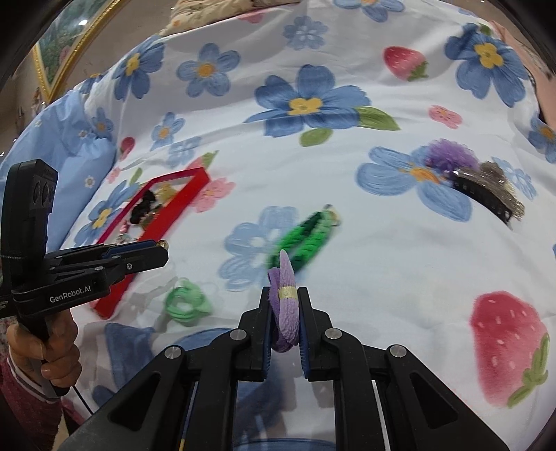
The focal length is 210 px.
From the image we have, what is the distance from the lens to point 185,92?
1.493 feet

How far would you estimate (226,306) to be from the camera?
0.179 meters

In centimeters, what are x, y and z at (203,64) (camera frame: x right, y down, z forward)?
(-21.1, -46.7, 40.1)

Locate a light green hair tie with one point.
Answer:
[188,302]

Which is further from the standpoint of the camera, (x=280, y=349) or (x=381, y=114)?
(x=381, y=114)

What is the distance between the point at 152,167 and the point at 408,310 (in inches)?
24.90

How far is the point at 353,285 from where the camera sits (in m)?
0.159

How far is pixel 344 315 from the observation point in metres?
0.145

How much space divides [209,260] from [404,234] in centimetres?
19.9

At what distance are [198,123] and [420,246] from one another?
0.583 metres

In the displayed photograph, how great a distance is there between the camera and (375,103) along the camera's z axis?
351mm

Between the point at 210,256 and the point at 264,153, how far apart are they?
0.201 m

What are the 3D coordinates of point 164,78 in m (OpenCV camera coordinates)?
(-0.344, -0.466, 0.419)

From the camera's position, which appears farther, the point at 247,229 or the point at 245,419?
the point at 247,229

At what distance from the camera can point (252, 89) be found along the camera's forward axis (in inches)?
17.43

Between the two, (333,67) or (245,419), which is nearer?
(245,419)

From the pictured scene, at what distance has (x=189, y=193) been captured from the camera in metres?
0.316

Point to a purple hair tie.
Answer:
[287, 309]

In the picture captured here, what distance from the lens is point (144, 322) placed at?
0.596 ft
